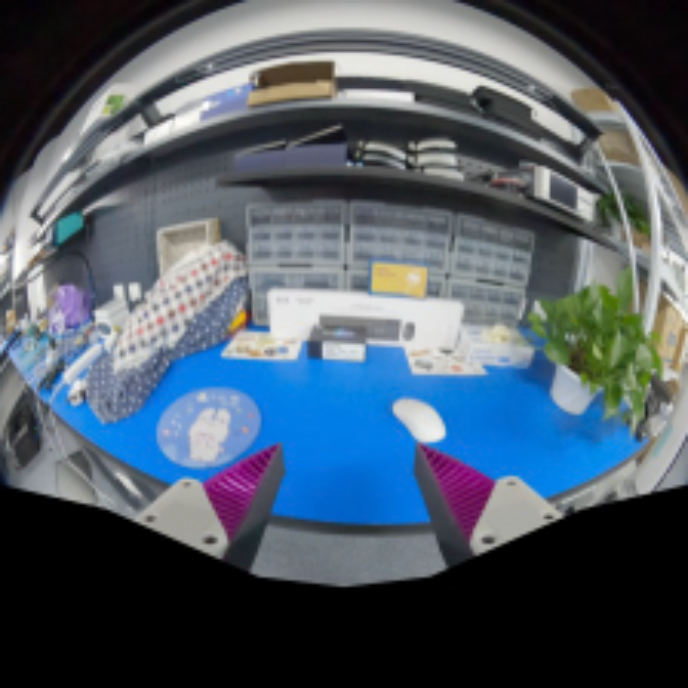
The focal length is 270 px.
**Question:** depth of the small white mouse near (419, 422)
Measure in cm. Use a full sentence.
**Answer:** The small white mouse near (419, 422) lies at roughly 44.0 centimetres from the camera.

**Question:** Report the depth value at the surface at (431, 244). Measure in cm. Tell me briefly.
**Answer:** The depth of the surface at (431, 244) is 66.9 centimetres.

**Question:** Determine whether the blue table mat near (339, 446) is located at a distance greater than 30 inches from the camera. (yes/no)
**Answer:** no

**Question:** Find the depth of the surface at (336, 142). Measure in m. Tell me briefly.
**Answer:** The surface at (336, 142) is at a depth of 0.563 metres.

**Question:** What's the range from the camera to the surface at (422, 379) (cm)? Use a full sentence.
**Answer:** The surface at (422, 379) lies at roughly 60.8 centimetres from the camera.

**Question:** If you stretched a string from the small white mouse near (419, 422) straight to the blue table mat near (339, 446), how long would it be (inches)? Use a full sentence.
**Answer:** distance from the small white mouse near (419, 422) to the blue table mat near (339, 446) is roughly 5.6 inches

